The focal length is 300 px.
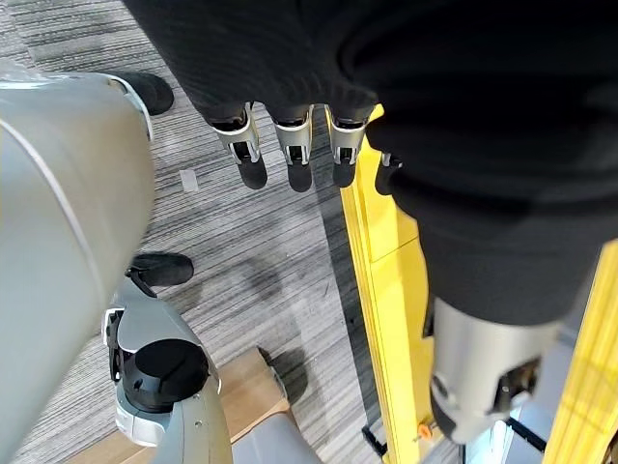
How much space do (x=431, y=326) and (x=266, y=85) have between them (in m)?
0.074

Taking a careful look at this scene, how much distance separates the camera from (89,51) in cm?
46.1

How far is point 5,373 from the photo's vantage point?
0.346 ft

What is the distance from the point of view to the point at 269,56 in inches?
2.59

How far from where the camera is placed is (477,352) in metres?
0.063

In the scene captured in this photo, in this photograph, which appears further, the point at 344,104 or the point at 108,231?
the point at 108,231

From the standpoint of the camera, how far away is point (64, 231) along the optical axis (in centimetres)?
12.9

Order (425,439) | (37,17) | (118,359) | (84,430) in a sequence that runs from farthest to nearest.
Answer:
(425,439) > (84,430) > (37,17) > (118,359)

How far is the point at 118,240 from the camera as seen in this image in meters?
0.166

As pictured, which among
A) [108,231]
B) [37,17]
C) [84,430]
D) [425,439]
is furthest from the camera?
[425,439]

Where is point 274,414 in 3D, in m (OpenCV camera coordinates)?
(-0.079, 0.315, 0.583)

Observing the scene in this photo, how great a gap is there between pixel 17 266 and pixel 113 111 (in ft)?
0.412

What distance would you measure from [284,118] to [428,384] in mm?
903

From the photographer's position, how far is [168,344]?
0.315m

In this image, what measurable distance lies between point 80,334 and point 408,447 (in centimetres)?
99.5

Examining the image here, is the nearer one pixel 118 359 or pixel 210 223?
pixel 118 359

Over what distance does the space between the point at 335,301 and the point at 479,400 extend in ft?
2.580

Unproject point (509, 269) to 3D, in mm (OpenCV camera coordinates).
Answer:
(33, 3, 52)

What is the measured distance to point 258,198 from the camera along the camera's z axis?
25.75 inches

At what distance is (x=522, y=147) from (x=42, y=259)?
6.20 inches

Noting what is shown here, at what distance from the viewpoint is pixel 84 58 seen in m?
0.460

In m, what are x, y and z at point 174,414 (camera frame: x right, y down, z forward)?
(-0.128, 0.149, 0.275)

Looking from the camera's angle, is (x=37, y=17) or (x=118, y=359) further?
(x=37, y=17)
